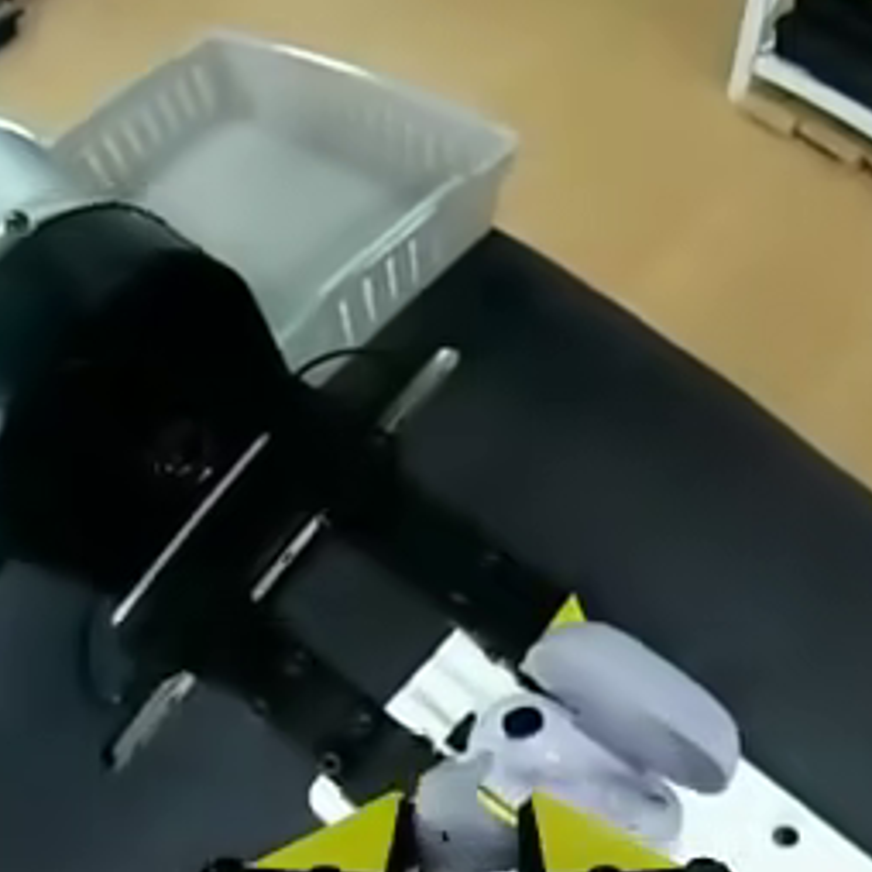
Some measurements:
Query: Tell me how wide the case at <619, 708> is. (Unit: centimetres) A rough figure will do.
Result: 2
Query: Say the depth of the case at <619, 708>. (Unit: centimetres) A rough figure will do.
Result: 14
